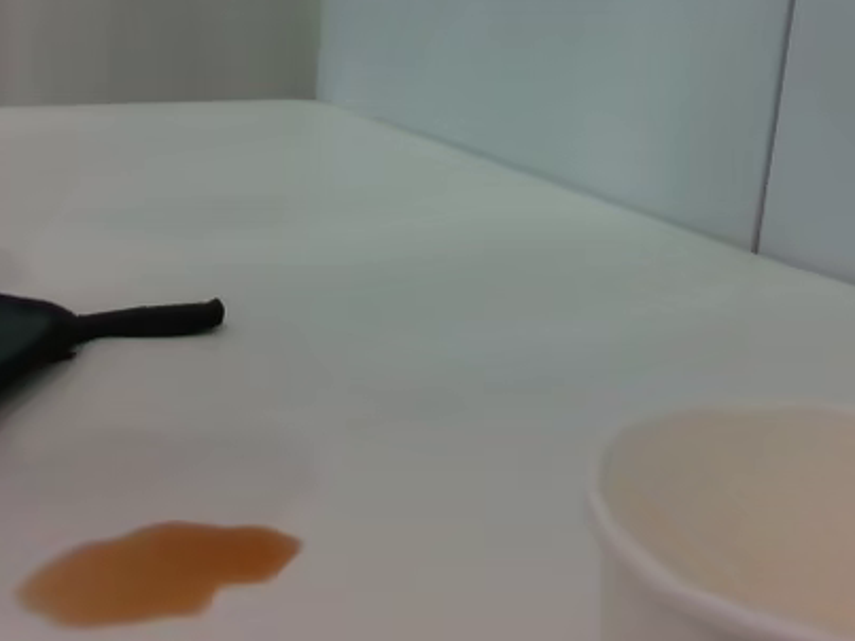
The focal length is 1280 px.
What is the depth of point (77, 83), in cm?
132.0
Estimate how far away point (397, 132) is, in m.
0.80
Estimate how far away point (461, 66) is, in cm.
75.5
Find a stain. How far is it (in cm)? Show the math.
Pixel: (168, 569)
Endpoints: (21, 591), (298, 551)
Span in the image = √((298 − 21)² + (591 − 551)²) = 280 px
Physical span ≈ 6.0 cm
Depth = focal length × physical span / span in the image = 1280 × 6.0 / 280 = 27.4 cm
